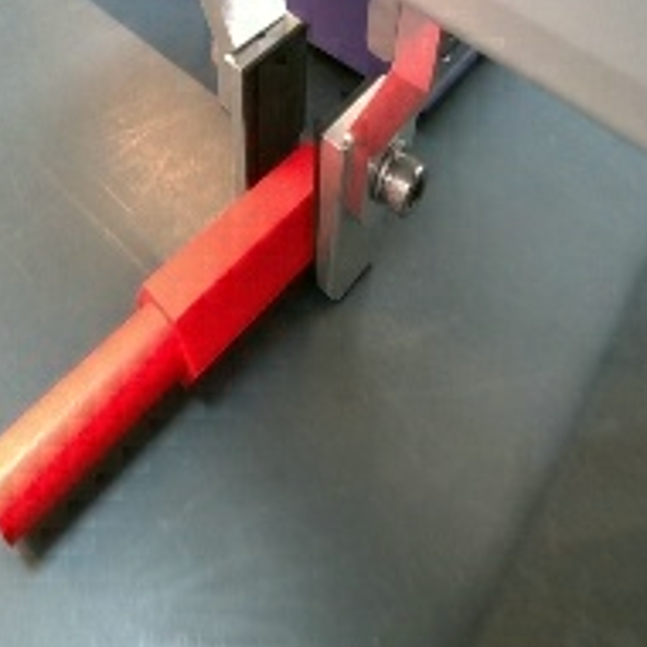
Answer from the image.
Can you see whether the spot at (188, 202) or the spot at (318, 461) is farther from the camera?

the spot at (188, 202)

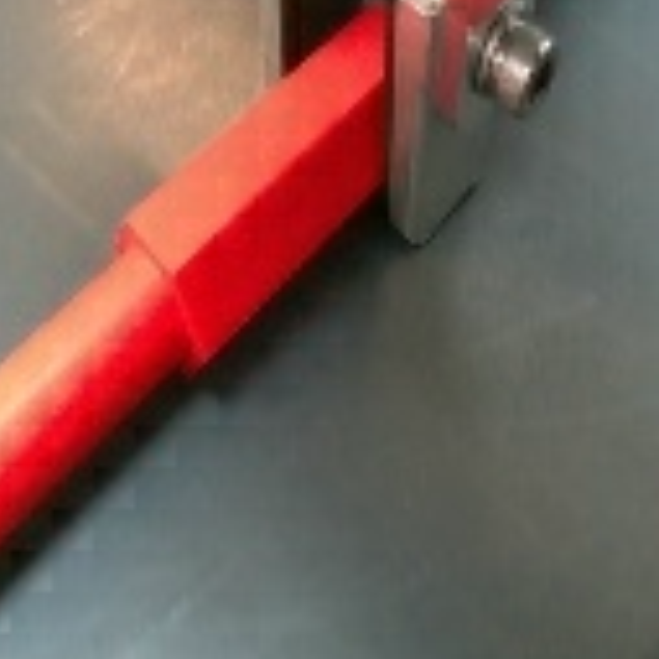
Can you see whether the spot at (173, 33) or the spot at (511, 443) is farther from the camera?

the spot at (173, 33)

